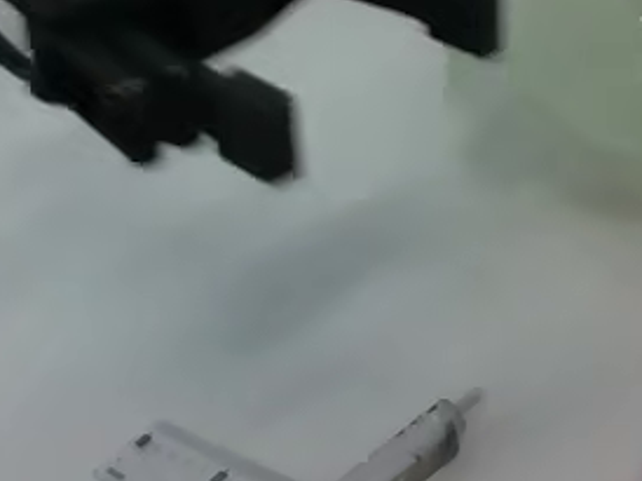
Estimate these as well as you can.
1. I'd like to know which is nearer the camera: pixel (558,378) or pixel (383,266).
Pixel (558,378)
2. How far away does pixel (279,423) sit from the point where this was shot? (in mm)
Approximately 461 millimetres
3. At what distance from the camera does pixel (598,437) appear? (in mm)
Approximately 408 millimetres
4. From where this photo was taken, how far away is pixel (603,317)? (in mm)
Approximately 450 millimetres
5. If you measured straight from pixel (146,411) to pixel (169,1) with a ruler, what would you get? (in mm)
Approximately 181 millimetres
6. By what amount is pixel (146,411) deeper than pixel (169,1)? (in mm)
Approximately 133 millimetres
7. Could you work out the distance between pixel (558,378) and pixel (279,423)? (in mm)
Approximately 90 millimetres
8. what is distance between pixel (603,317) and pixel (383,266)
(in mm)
Approximately 94 millimetres
